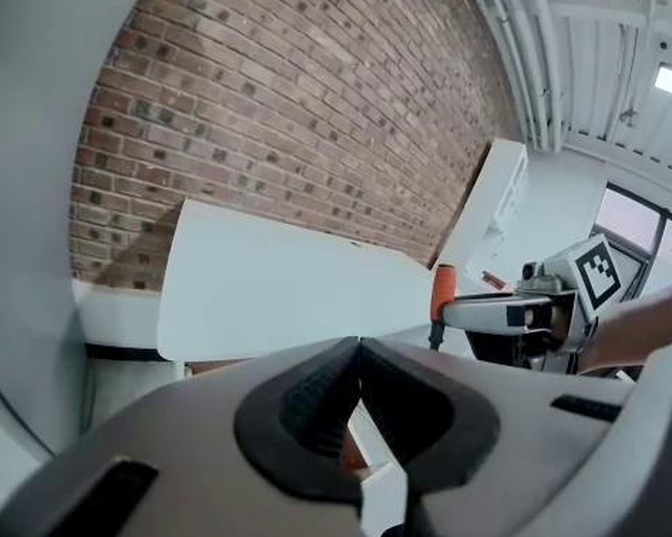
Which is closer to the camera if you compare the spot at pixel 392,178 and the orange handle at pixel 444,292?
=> orange handle at pixel 444,292
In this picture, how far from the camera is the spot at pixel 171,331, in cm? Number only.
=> 30.8
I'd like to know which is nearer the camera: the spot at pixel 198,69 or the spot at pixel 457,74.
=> spot at pixel 198,69
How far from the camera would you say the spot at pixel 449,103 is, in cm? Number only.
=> 86.7
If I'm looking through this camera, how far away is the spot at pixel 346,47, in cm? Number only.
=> 52.5
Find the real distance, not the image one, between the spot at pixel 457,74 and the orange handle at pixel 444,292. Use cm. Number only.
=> 134.1
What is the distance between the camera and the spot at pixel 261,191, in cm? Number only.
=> 71.1
